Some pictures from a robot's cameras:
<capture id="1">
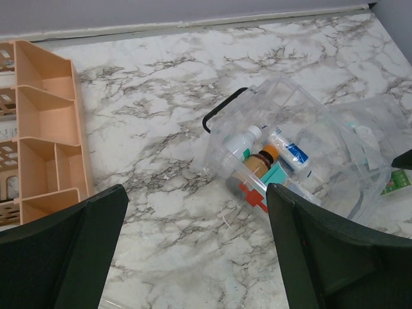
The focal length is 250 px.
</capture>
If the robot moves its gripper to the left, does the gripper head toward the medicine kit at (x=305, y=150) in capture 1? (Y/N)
N.
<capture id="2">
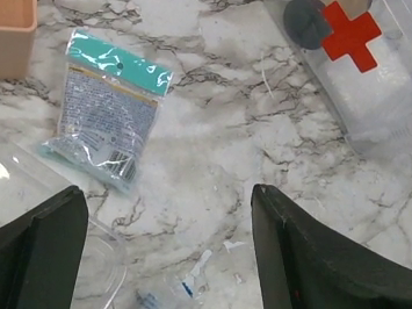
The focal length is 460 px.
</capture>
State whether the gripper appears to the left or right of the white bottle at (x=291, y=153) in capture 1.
left
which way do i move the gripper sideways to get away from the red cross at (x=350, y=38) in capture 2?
left
